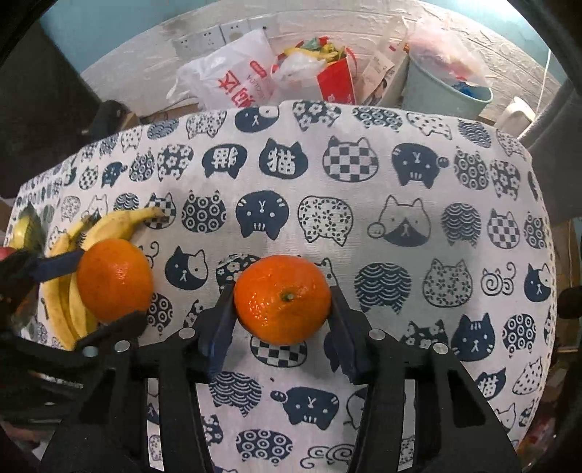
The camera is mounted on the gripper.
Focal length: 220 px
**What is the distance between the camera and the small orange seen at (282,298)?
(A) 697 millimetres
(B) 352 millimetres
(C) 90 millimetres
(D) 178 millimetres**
(C) 90 millimetres

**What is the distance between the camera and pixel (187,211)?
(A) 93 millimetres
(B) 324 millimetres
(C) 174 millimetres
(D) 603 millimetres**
(C) 174 millimetres

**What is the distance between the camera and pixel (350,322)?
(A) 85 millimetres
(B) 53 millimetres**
(A) 85 millimetres

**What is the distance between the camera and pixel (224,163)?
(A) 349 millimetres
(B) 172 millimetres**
(B) 172 millimetres

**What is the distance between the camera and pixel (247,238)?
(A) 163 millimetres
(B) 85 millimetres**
(A) 163 millimetres

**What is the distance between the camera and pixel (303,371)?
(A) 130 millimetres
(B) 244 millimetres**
(A) 130 millimetres

